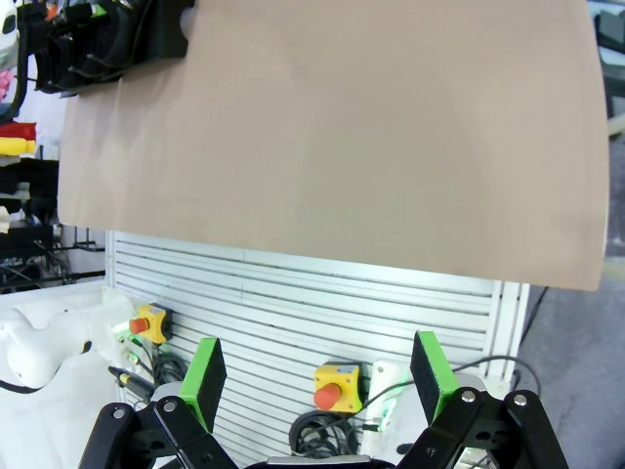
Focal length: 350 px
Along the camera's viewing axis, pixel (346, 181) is 46 centimeters out.
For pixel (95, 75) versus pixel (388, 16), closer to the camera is pixel (388, 16).
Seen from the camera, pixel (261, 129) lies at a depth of 51 centimeters.
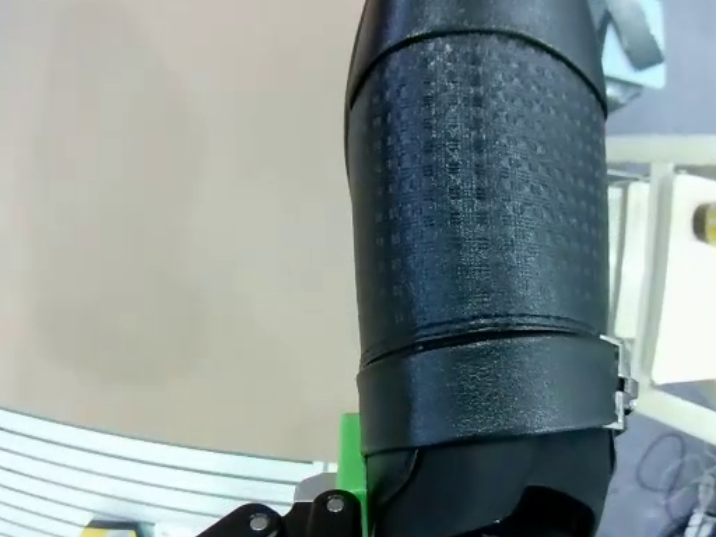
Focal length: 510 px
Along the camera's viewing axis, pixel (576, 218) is 10 centimeters out.
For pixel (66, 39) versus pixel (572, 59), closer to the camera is pixel (572, 59).
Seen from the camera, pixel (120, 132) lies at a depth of 34 centimeters.
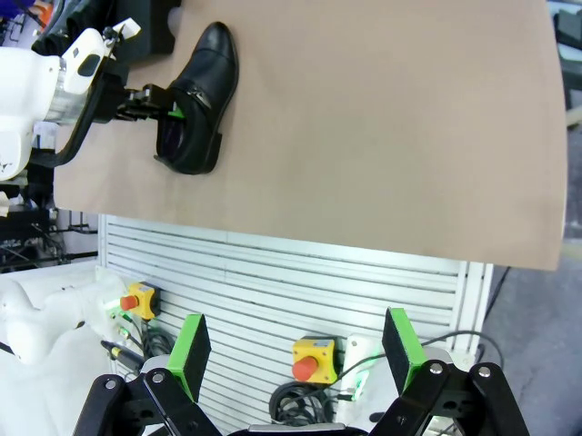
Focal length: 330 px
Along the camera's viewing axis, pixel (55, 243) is 261 centimeters out.
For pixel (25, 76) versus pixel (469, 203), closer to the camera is pixel (25, 76).
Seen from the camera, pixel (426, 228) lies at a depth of 40 centimeters.
